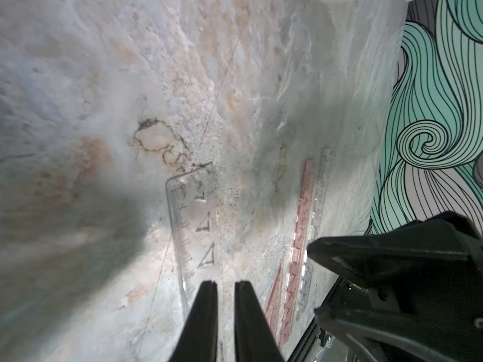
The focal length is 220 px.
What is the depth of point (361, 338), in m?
0.125
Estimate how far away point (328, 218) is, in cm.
32.5
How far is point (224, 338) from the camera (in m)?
0.168
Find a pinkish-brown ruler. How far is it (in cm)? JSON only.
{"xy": [309, 172], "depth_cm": 23.6}
